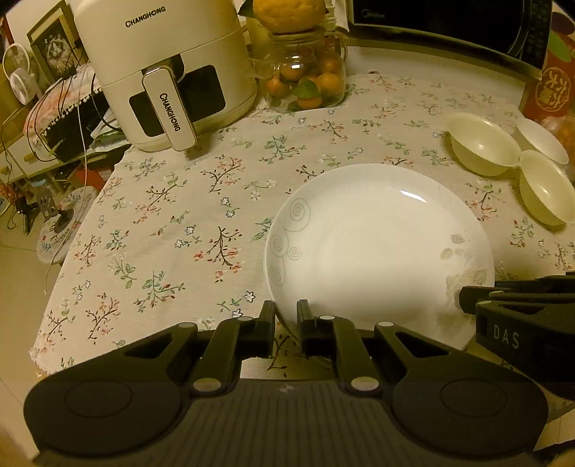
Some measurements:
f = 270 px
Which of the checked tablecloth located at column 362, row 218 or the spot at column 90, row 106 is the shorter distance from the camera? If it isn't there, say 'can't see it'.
can't see it
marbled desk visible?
no
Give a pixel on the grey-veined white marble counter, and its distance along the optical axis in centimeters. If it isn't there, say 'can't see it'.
can't see it
